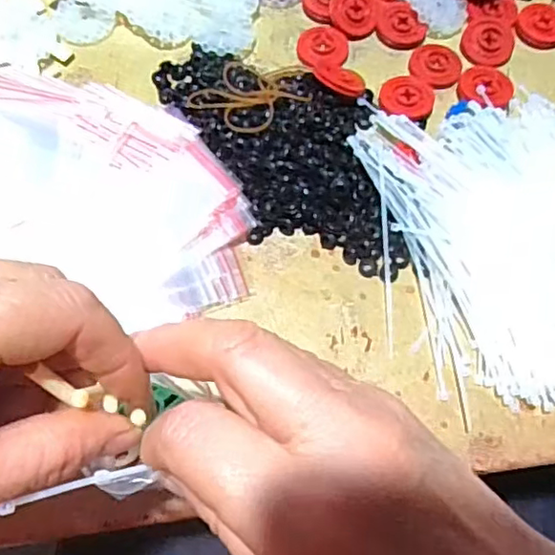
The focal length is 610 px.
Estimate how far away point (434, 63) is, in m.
0.38
